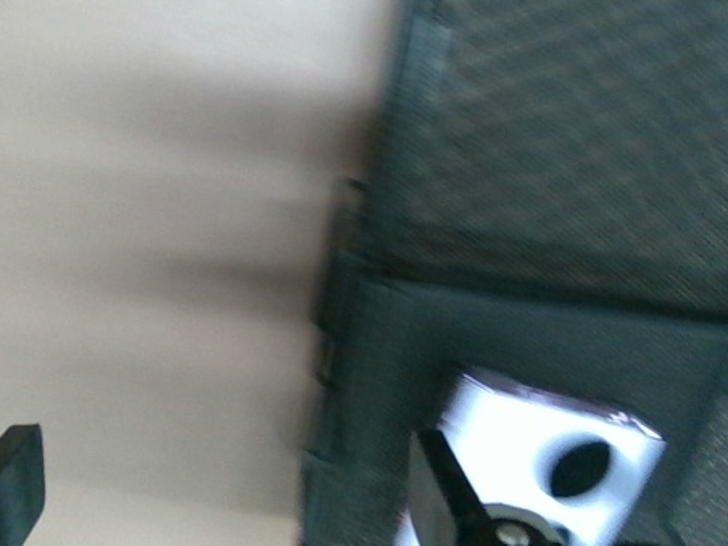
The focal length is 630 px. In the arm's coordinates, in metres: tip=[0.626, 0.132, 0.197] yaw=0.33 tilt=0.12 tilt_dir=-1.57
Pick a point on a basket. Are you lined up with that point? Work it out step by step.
Basket: pixel (591, 100)
Spot straight below the gripper: (264, 236)
Offset right in the picture ≈ 0.178 m
Offset up in the picture ≈ 0.076 m
Picture right, in the arm's axes = (cos(yaw), sin(yaw)) = (cos(0.33), sin(0.33)) = (0.946, 0.324)
Picture up, in the arm's axes = (-sin(yaw), cos(yaw)) = (-0.324, 0.946)
Move = offset right * picture right + offset up * picture up = 0.178 * (0.946, 0.324) + 0.076 * (-0.324, 0.946) = (0.144, 0.130) m
New position = tip + move = (0.626, 0.132) + (0.144, 0.130) = (0.770, 0.262) m
Length of the move = sqrt(0.144^2 + 0.130^2) = 0.194 m
Lined up (within 0.02 m)? 0.194 >= 0.02, so no
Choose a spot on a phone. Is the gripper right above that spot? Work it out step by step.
Phone: pixel (559, 472)
Spot straight below the gripper: (264, 236)
Offset right in the picture ≈ 0.117 m
Offset up in the picture ≈ -0.055 m
Picture right, in the arm's axes = (cos(yaw), sin(yaw)) = (cos(0.33), sin(0.33)) = (0.946, 0.324)
Picture up, in the arm's axes = (-sin(yaw), cos(yaw)) = (-0.324, 0.946)
Move = offset right * picture right + offset up * picture up = 0.117 * (0.946, 0.324) + (-0.055) * (-0.324, 0.946) = (0.129, -0.014) m
New position = tip + move = (0.626, 0.132) + (0.129, -0.014) = (0.755, 0.118) m
Length of the move = sqrt(0.129^2 + (-0.014)^2) = 0.130 m
Lined up (within 0.02 m)? 0.130 >= 0.02, so no
